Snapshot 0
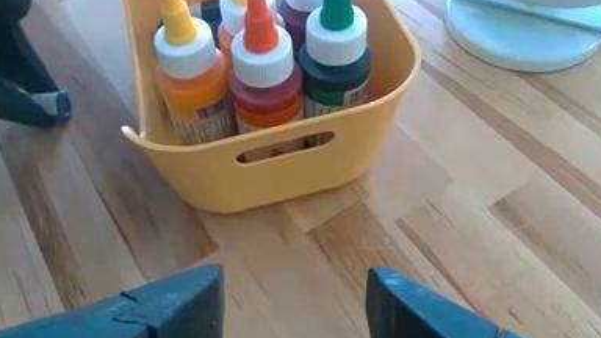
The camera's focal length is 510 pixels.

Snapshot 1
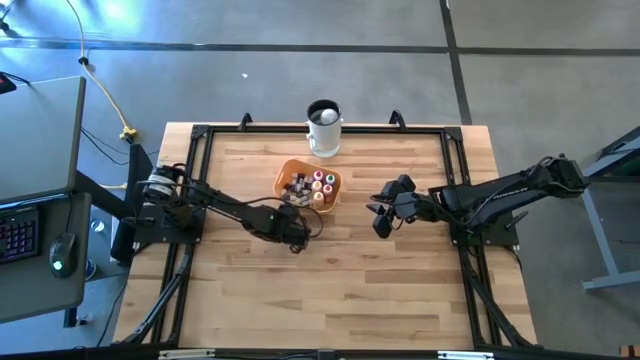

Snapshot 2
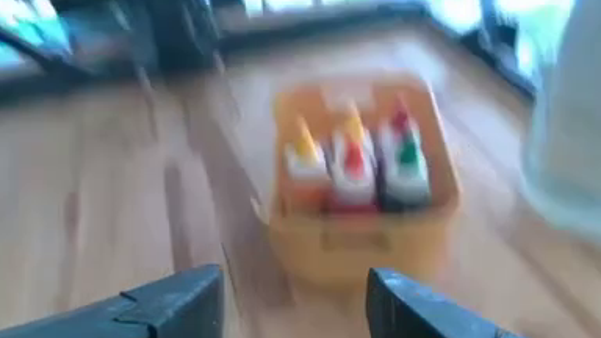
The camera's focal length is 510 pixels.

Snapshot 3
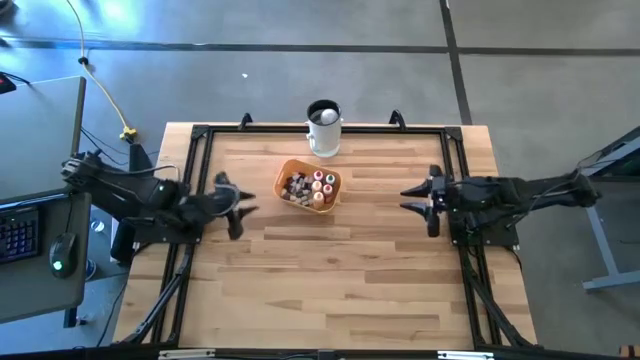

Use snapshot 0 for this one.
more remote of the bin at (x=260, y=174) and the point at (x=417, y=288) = the bin at (x=260, y=174)
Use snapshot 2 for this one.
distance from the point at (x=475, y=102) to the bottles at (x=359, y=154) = 12 inches
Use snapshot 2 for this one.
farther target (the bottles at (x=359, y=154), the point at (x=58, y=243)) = the point at (x=58, y=243)
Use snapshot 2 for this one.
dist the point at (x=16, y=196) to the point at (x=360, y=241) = 15 inches
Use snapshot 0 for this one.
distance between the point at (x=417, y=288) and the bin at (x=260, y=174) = 7 inches
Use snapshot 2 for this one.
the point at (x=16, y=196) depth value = 20 inches
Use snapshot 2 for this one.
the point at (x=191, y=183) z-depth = 20 inches
